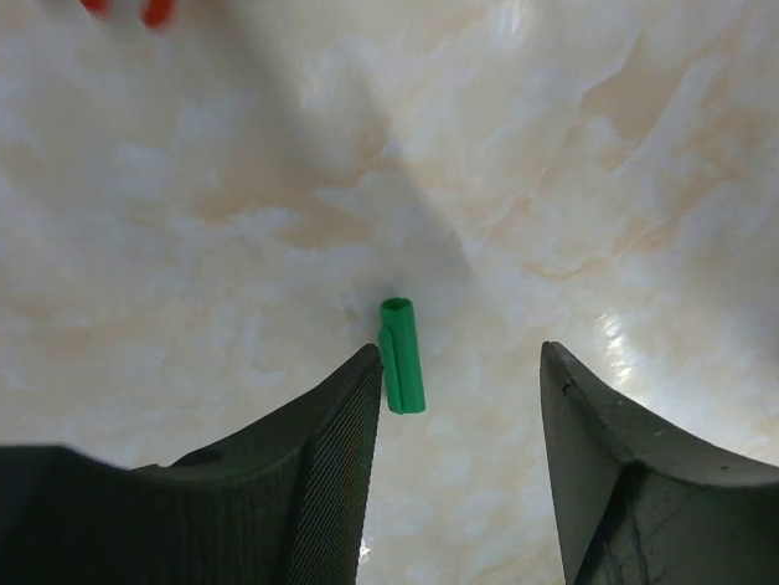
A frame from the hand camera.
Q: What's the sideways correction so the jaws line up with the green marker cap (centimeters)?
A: Measured left/right from the fingertips, the green marker cap sits 2.1 centimetres left.
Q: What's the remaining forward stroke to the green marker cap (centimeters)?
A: The gripper's remaining advance to be level with the green marker cap is 1.6 centimetres.
